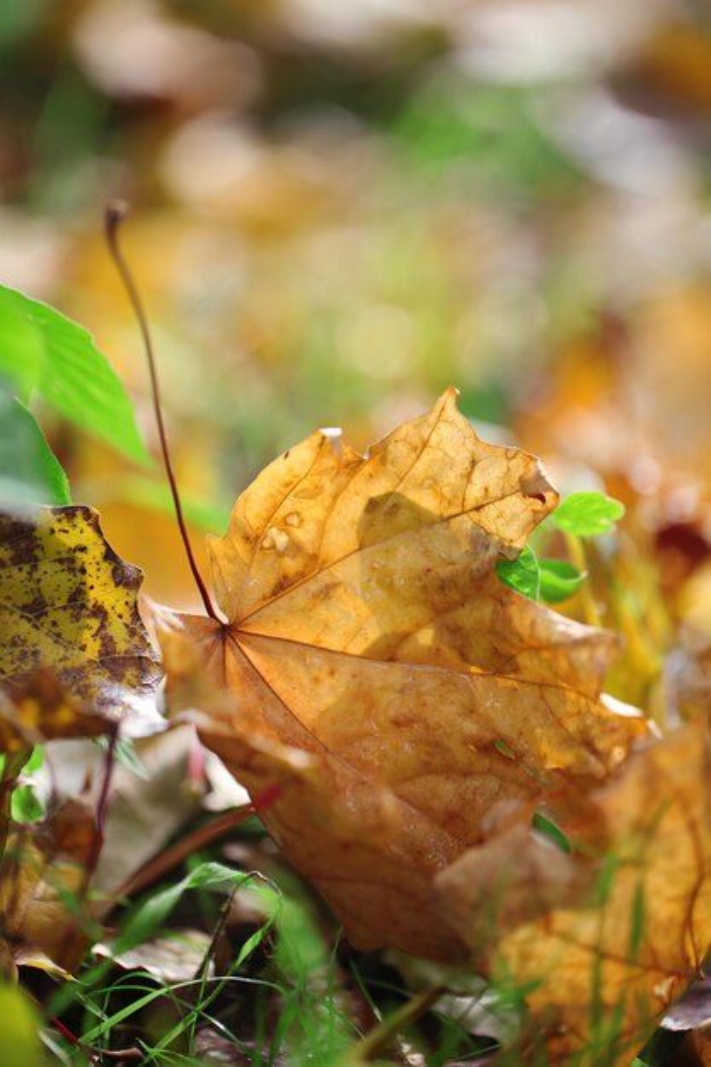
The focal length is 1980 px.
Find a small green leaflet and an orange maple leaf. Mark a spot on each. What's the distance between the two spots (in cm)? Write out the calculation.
Small green leaflet: at (541, 576), depth ≈ 37.5 cm
Orange maple leaf: at (394, 667), depth ≈ 34.4 cm
Difference across the image ≈ 3.2 cm
Depth difference = 37.5 - 34.4 = 3.1 cm
Total distance = sqrt(difference across the image^2 + depth difference^2) = sqrt(3.2^2 + 3.1^2) = 4.5 cm
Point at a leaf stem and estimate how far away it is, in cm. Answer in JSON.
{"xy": [156, 389], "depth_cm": 34.4}
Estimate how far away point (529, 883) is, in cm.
29.5
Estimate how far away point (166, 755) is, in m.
0.421
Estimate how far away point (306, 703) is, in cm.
34.4
